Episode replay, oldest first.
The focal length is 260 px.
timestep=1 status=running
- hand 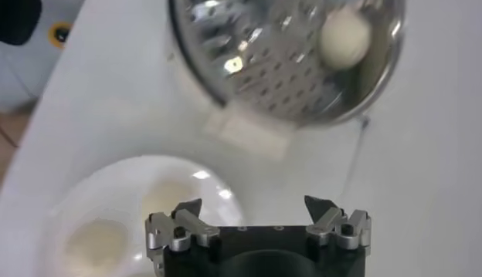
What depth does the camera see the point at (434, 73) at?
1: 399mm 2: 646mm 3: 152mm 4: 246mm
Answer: 2
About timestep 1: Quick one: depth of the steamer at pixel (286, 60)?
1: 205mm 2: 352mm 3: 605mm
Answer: 2
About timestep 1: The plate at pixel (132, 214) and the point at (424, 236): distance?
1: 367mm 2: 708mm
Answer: 2
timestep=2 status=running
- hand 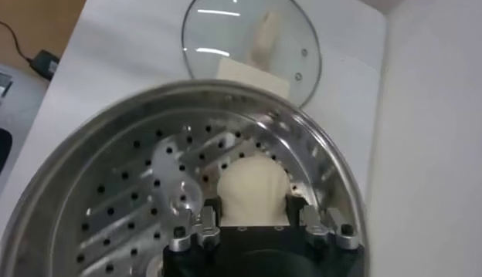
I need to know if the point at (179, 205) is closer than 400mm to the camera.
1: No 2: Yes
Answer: 2
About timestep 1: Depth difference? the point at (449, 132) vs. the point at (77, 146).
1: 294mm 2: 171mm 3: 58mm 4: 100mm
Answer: 1
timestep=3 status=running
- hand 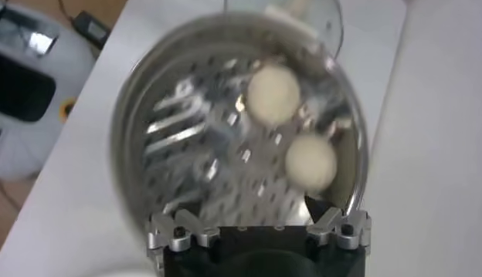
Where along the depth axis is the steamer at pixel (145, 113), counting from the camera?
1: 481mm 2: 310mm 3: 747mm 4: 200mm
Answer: 2
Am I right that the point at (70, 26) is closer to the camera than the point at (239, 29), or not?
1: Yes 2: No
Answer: 2
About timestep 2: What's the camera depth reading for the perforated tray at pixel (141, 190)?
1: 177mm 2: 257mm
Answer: 2
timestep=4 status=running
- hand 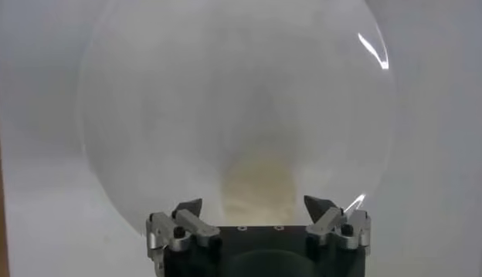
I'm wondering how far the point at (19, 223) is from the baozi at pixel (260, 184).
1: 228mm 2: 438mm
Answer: 1
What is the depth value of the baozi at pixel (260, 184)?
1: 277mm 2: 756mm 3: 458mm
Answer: 1
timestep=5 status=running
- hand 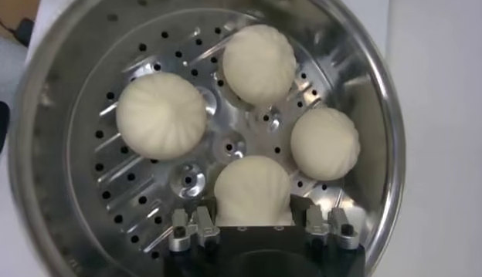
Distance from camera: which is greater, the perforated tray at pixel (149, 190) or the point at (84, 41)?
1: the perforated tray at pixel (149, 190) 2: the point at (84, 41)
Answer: 1
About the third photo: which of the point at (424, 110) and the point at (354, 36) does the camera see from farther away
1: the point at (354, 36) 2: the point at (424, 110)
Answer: 1
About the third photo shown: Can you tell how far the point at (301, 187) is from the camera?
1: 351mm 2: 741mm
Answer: 1
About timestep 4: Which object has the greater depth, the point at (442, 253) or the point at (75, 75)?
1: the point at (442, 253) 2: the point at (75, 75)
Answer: 1
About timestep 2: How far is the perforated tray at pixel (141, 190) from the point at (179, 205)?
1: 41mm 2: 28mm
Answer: 1
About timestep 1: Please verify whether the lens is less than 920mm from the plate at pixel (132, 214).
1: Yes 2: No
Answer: 1
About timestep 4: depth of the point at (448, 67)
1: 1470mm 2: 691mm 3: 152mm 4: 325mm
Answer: 4
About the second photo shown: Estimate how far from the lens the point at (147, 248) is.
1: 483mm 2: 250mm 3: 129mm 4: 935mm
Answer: 2
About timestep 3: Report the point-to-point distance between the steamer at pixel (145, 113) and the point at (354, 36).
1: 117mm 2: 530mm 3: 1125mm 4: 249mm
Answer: 2
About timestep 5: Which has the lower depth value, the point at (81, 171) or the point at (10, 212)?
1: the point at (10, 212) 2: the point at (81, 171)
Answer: 2
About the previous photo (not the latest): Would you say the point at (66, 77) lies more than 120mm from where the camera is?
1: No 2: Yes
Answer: 2
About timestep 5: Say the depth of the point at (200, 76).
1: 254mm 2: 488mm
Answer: 1
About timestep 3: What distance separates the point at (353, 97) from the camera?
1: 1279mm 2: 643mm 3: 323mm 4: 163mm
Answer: 3
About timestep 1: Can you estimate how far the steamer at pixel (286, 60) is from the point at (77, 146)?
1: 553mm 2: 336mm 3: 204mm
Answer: 2
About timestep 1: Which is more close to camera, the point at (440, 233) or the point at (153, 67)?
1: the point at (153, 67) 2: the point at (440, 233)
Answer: 1
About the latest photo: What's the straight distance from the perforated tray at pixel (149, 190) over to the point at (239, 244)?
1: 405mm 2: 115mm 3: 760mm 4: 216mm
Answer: 2
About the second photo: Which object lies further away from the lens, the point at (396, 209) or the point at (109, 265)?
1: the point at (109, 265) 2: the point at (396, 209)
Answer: 2
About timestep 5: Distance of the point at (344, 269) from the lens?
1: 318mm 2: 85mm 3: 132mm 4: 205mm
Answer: 3
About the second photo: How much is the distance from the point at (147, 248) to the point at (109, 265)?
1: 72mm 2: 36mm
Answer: 2
